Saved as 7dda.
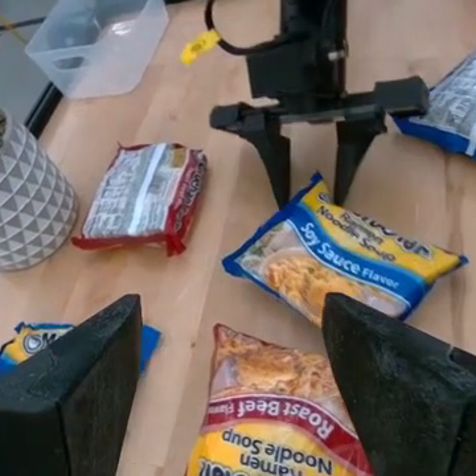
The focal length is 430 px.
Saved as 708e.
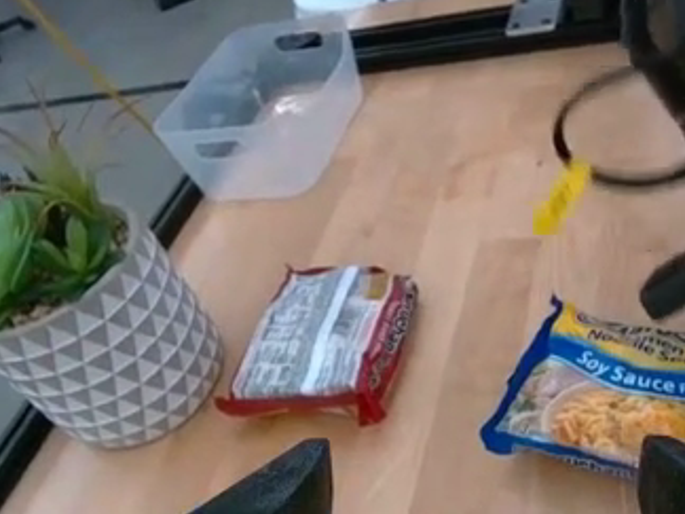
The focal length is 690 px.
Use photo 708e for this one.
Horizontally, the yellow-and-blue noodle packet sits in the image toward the right.
